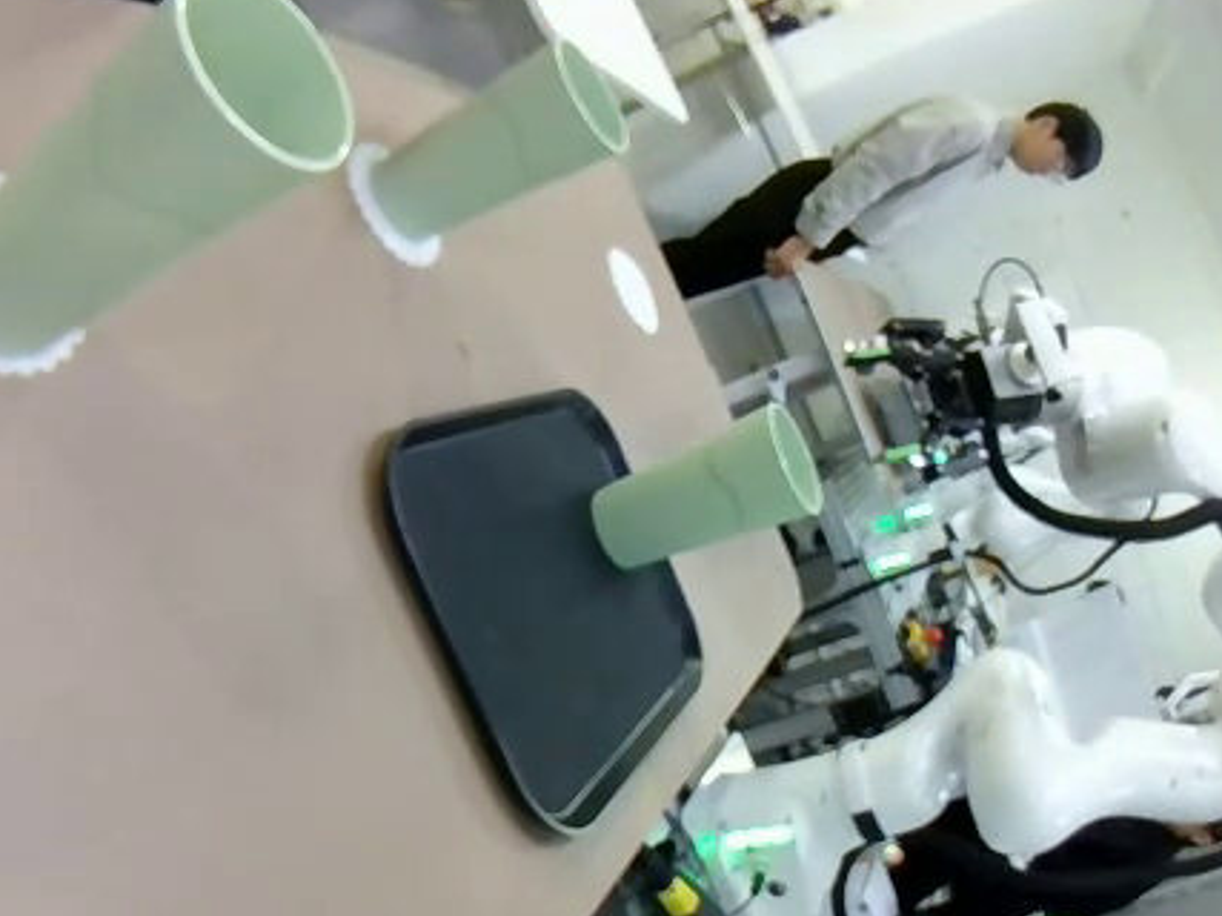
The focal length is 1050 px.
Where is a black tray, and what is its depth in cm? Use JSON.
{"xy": [516, 608], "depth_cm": 65.0}
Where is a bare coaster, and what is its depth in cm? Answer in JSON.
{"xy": [633, 290], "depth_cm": 108.1}
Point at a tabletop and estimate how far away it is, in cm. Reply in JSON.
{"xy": [110, 722], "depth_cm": 35.3}
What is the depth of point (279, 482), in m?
0.486
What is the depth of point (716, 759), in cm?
122.9
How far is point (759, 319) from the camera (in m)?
4.764
